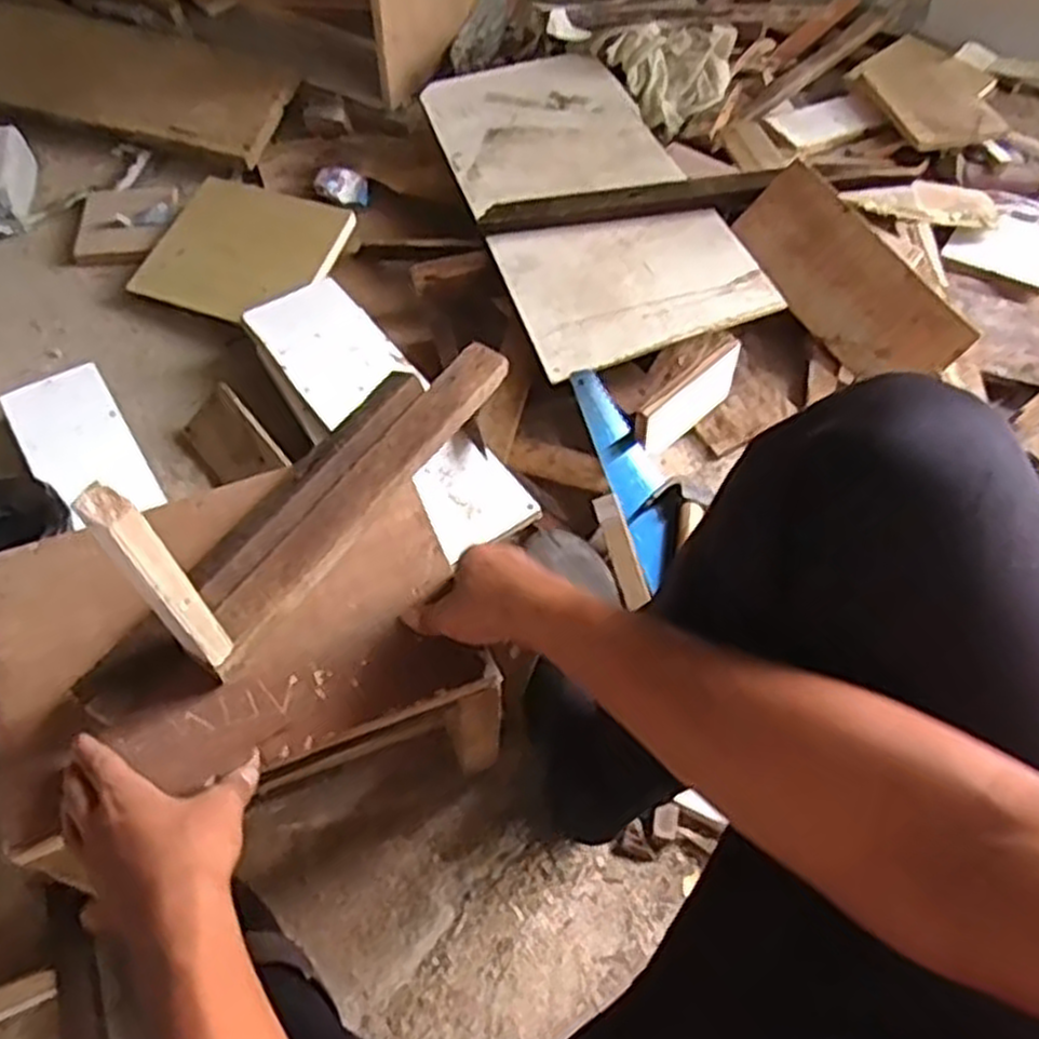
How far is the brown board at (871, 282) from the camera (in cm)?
96.8
